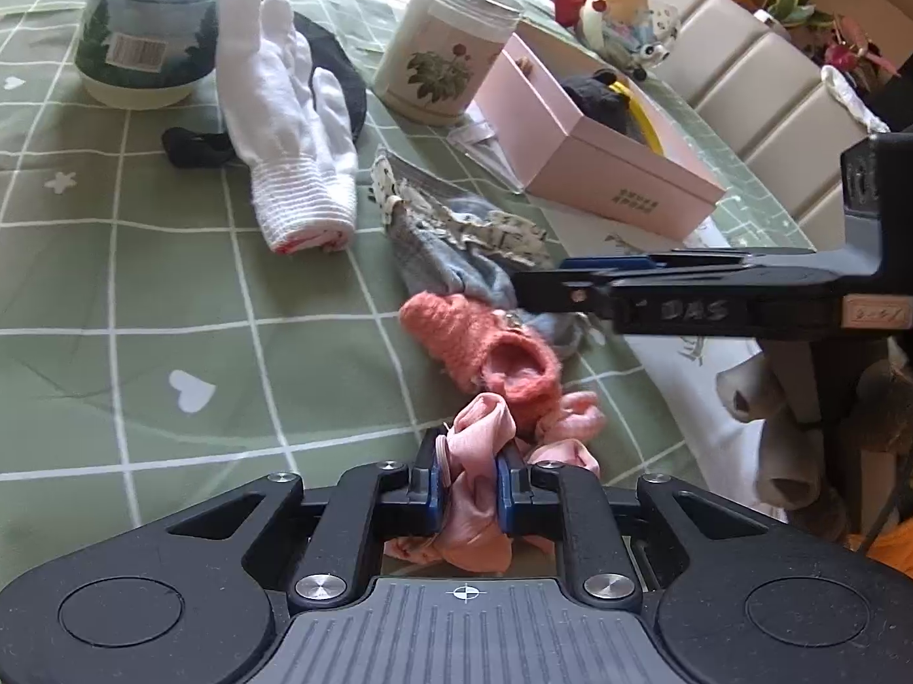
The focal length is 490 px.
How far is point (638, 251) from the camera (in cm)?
35.7
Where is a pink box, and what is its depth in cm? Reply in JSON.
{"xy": [562, 155], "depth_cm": 30.5}
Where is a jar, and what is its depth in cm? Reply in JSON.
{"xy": [457, 23], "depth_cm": 26.7}
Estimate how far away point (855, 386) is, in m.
0.162
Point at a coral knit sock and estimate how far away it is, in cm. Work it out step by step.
Position in the image: (486, 350)
Opposite edges: (411, 298), (558, 406)
Span in the image = √((558 - 411)² + (406 - 298)²) = 182 px
Physical span ≈ 6.4 cm
Distance from the camera = focal length × physical span / span in the image = 490 × 6.4 / 182 = 17.2 cm
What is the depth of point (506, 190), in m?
0.307
